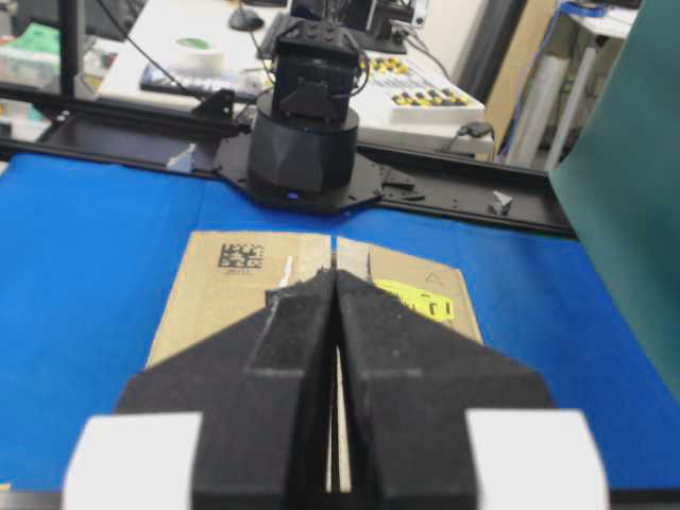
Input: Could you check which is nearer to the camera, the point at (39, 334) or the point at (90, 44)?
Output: point at (39, 334)
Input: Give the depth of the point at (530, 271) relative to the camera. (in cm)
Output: 77.4
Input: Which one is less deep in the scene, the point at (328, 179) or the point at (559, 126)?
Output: point at (328, 179)
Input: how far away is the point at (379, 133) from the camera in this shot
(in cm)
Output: 115.6
